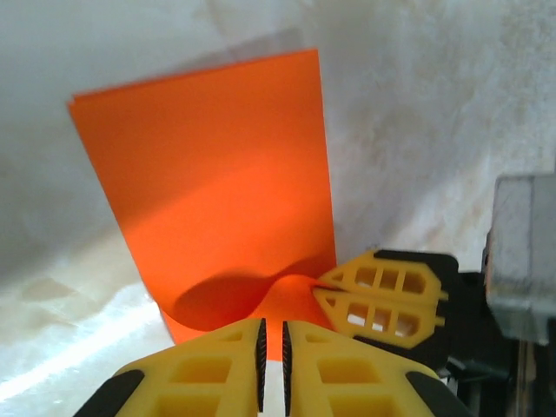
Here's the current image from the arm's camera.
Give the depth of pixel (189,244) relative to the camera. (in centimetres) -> 13.7
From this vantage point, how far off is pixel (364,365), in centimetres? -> 7.0
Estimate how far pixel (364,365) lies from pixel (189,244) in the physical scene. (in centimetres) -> 8.7
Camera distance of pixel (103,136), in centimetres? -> 11.1
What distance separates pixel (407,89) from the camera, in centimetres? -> 21.8
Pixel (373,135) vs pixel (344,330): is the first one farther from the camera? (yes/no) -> Yes.
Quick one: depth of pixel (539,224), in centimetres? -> 8.9
